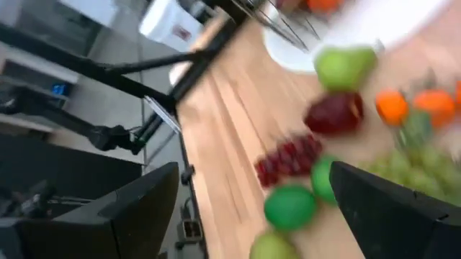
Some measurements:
In camera terms, the target is the fruit at [290, 206]: what left/right, up/down and forward/back move should the green pear at [344, 65] make to get there? Round it.
Left by 0.08 m, down by 0.20 m and forward by 0.00 m.
Can you confirm whether the fruit at [290, 206] is narrower than 0.1 m? (yes/no)
Yes.
